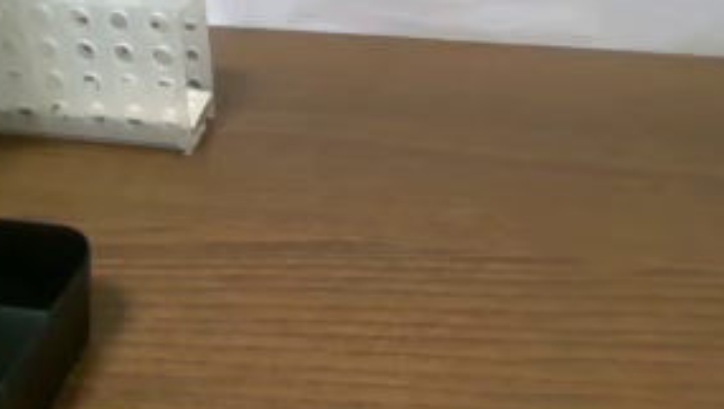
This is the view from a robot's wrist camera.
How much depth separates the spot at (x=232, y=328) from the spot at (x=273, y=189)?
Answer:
Approx. 9 cm.
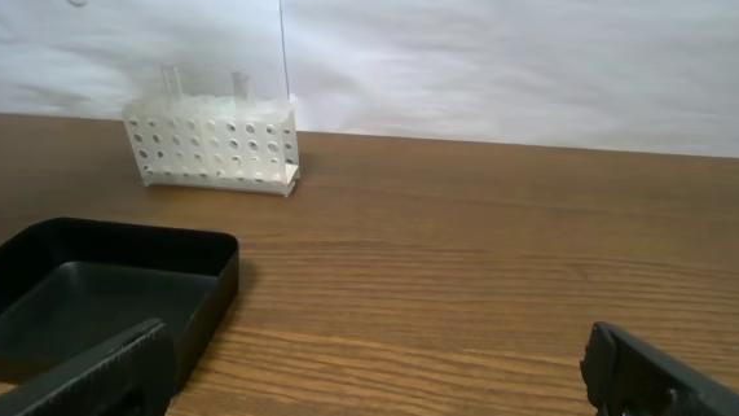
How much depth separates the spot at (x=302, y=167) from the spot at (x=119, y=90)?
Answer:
Approx. 11 cm.
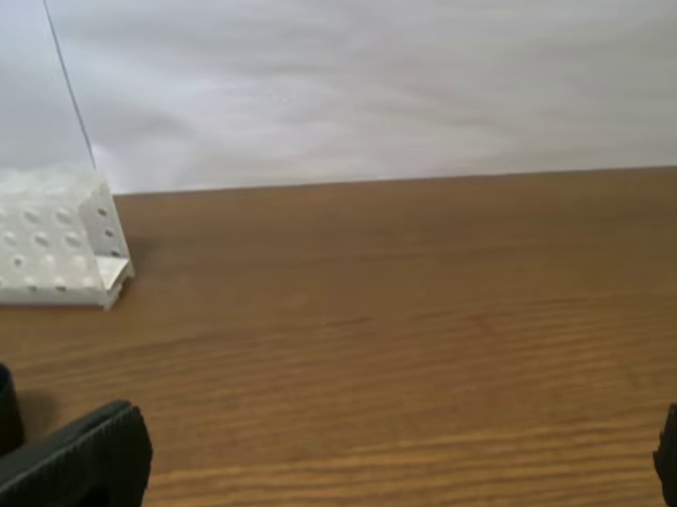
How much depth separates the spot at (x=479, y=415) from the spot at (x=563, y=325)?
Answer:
Approx. 7 cm.
